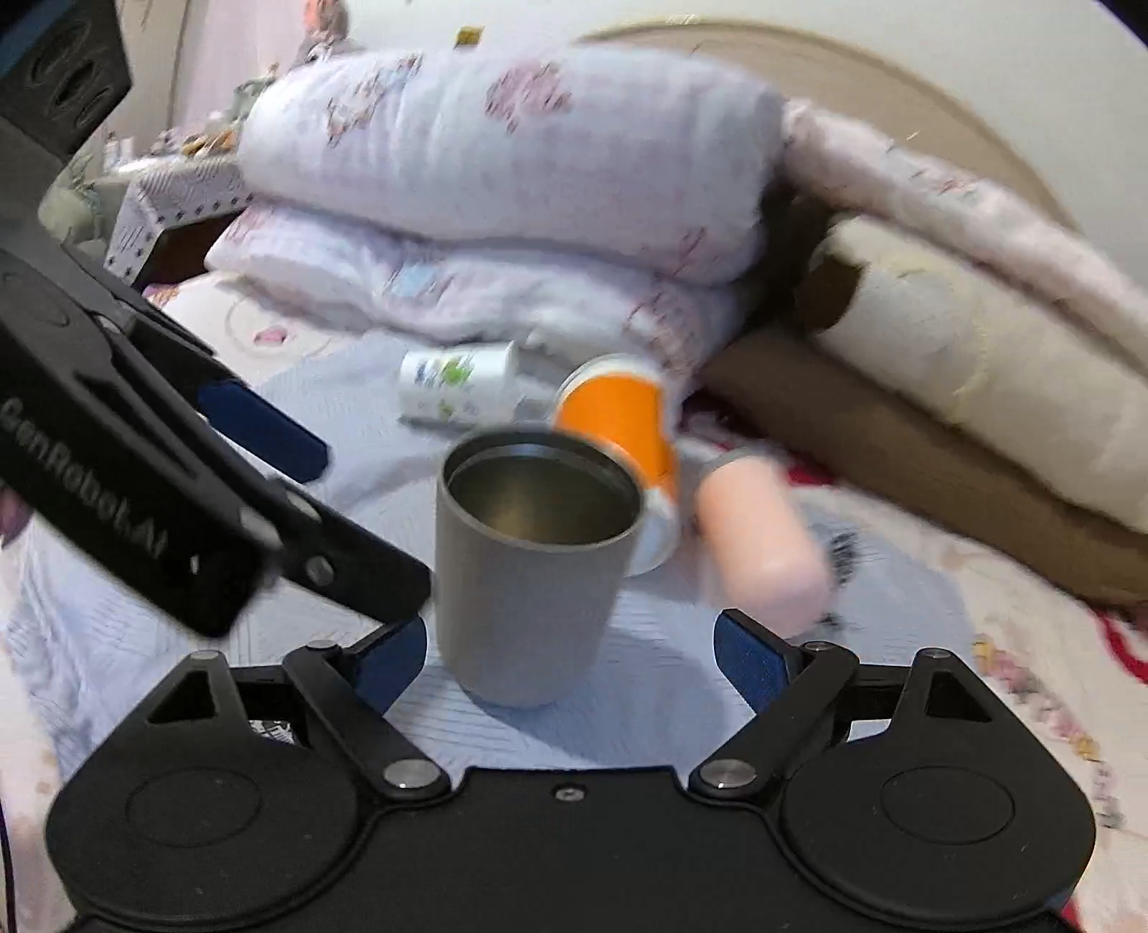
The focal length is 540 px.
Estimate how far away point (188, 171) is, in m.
0.781
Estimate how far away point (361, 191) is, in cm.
44.7
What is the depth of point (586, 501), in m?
0.201
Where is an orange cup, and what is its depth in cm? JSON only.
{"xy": [611, 400], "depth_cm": 32.9}
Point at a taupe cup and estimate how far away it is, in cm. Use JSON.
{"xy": [536, 513], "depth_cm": 20.1}
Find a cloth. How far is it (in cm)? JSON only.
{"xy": [647, 156], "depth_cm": 33.9}
